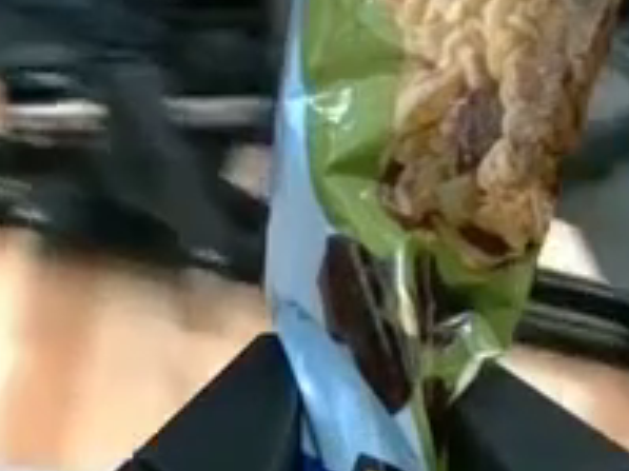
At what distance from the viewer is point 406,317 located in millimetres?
86

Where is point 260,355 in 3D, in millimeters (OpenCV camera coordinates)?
(-5, 11, 96)

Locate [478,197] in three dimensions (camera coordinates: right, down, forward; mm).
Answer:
(14, -3, 87)

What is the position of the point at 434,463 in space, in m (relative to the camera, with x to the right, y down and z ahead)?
(0.010, 0.019, 0.087)

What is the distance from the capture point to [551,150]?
88 millimetres

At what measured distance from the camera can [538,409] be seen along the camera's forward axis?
85 mm

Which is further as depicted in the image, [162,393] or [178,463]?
[162,393]

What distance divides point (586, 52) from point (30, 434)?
44.5 centimetres

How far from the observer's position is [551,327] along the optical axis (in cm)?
69.8

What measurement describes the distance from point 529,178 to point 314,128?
19mm

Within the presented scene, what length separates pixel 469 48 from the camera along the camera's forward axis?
8.7 cm

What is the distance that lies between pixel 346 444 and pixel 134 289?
536 millimetres

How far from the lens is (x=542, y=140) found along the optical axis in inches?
3.44

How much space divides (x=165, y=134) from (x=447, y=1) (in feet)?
1.06

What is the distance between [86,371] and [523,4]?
48.1 cm

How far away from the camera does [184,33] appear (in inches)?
16.39

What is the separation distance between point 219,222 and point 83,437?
0.16 m

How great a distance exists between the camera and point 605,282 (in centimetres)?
74.3

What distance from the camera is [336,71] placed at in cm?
9.0
